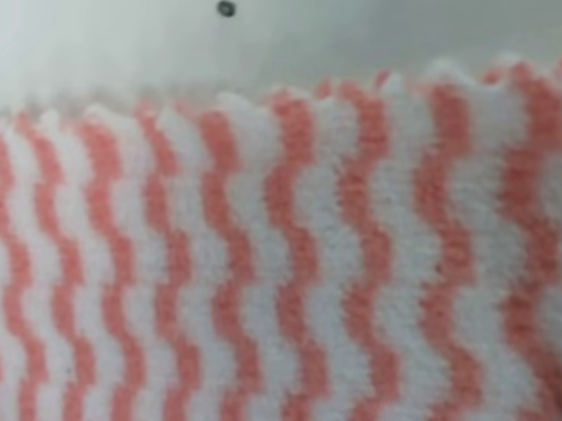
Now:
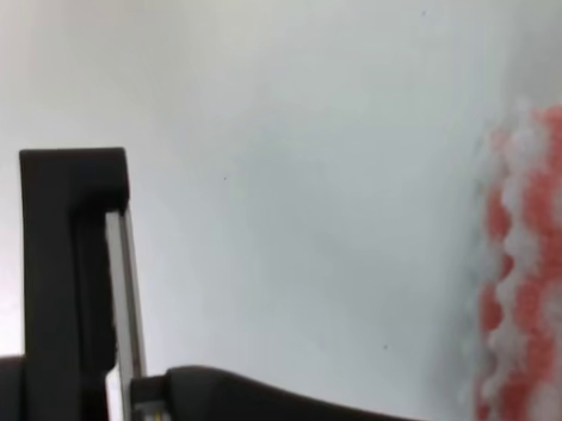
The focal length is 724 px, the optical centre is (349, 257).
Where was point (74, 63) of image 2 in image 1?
out of view
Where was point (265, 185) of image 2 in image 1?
out of view
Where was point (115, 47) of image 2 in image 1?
out of view
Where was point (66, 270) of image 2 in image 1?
out of view
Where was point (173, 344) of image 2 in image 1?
out of view
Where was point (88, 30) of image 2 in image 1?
out of view
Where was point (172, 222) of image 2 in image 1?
out of view
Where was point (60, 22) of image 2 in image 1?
out of view
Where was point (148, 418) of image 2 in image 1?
out of view
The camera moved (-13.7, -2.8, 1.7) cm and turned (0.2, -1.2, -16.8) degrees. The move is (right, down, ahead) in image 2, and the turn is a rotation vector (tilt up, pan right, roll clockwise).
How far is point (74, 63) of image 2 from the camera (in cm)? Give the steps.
Match in image 1: out of view, so can't triangulate
Depth ≈ 19.8 cm
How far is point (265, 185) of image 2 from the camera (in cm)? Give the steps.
Match in image 1: out of view, so can't triangulate
Depth ≈ 17.6 cm
